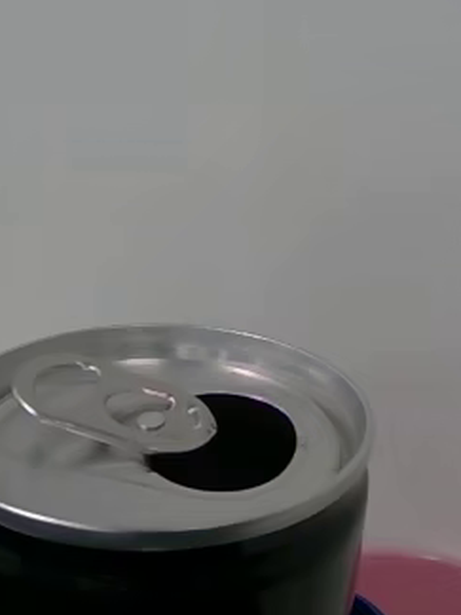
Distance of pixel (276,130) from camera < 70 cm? yes
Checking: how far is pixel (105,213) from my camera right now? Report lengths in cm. Close to 49.1 cm.
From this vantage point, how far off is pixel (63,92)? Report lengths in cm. 48.9 cm from the camera.
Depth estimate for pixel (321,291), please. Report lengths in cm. It's roughly 38.8 cm from the lens.
